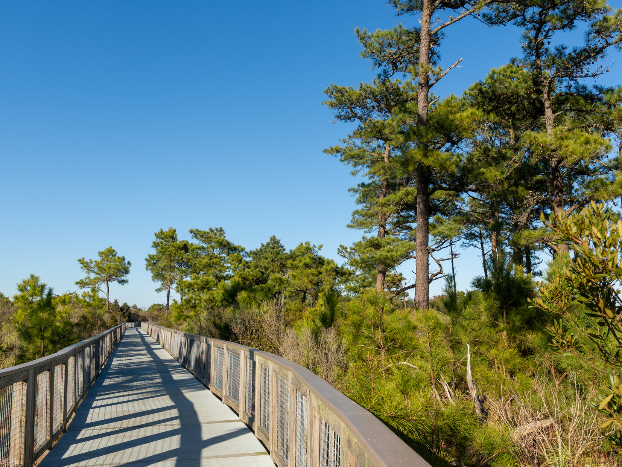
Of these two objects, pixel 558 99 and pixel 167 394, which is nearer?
pixel 167 394

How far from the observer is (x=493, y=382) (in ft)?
23.9

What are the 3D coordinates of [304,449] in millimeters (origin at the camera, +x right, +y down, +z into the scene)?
(-52, 1637, 3497)

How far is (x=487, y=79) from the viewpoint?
17233 millimetres

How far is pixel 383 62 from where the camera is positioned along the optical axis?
17750mm

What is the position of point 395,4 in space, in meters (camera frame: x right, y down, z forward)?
(3.08, -8.35, 17.00)

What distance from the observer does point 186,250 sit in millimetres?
69654

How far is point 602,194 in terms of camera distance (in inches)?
570

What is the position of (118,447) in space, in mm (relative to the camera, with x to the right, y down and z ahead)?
(-2201, 2449, 5275)

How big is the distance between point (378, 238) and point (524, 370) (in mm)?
16009

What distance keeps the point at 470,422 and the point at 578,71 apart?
1679 cm

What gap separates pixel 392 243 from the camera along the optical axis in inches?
910

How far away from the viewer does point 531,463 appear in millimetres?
4740

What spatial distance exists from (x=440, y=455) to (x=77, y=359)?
19.8 feet

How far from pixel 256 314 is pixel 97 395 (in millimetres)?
7750

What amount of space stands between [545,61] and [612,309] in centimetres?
1823

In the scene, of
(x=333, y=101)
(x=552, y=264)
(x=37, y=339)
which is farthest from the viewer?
(x=333, y=101)

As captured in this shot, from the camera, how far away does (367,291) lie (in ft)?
26.7

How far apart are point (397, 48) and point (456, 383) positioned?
14.0 metres

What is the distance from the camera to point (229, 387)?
774 cm

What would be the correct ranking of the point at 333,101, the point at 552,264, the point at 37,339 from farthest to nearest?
the point at 333,101
the point at 37,339
the point at 552,264

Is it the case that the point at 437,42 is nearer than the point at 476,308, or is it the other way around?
the point at 476,308

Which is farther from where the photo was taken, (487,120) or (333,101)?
(333,101)
